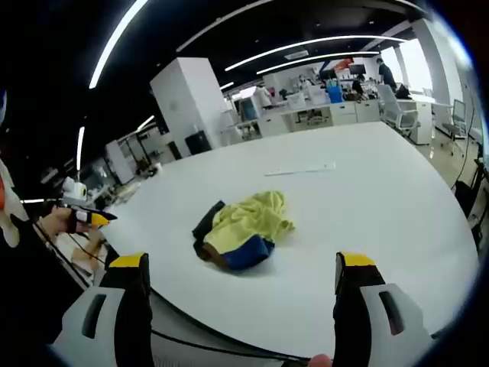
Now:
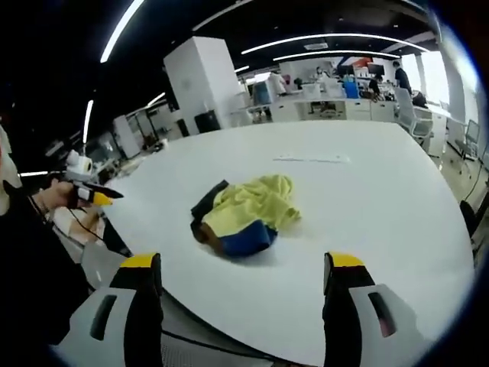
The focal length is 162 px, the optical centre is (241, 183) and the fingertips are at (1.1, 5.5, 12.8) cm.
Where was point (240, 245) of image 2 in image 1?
[241, 259]
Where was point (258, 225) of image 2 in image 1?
[256, 239]
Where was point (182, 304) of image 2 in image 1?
[186, 313]
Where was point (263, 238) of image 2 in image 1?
[262, 251]
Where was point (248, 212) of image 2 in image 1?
[246, 228]
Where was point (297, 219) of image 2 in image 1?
[291, 230]
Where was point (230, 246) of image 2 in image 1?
[233, 261]
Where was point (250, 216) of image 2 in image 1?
[248, 232]
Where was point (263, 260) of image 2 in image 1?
[262, 270]
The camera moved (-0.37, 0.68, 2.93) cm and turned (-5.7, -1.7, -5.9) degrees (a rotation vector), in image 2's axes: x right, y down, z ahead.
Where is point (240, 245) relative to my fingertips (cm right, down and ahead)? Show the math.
Match in image 1: (241, 259)
Lens distortion: small
With the camera's turn undone = (241, 259) rotated by (5.7, 1.7, 5.9) degrees = (239, 240)
Shift in y = 240 − 245 = -5 px, too small to triangulate
Estimated depth ≈ 30.6 cm
Right of the camera ≈ -0.2 cm
Down from the camera ≈ 12.1 cm
From the fingertips = (right, down, depth) − fingertips = (-0.2, 12.1, 30.6) − (1.1, 5.5, 12.8) = (-1.3, 6.6, 17.8) cm
Would closing now pinch that exact spot? no
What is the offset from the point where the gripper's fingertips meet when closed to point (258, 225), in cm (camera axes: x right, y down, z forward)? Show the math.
Match in image 1: (256, 239)
Lens distortion: small
With the camera's turn undone = (256, 239) rotated by (5.7, 1.7, 5.9) degrees = (255, 223)
Shift in x = 255 − 258 = -3 px, too small to triangulate
Estimated depth ≈ 32.2 cm
Right of the camera ≈ 3.5 cm
Down from the camera ≈ 8.6 cm
From the fingertips = (right, down, depth) − fingertips = (3.5, 8.6, 32.2) − (1.1, 5.5, 12.8) = (2.4, 3.1, 19.4) cm
Would closing now pinch that exact spot? no
